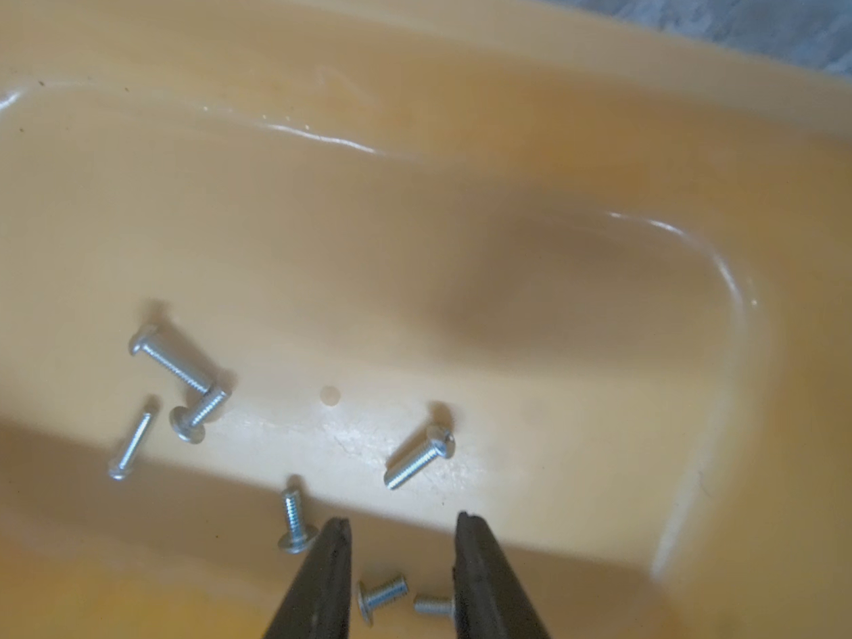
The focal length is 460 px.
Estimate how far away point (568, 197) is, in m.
0.116
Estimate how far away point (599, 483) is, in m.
0.134
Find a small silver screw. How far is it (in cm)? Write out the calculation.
Position in the image: (438, 446)
Edge pixels: (399, 486), (449, 431)
Apparent span = √((449 − 399)² + (486 − 431)²) = 74 px
Actual span ≈ 2.3 cm
Distance = focal length × actual span / apparent span = 460 × 2.3 / 74 = 14.3 cm
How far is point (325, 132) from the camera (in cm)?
11.5
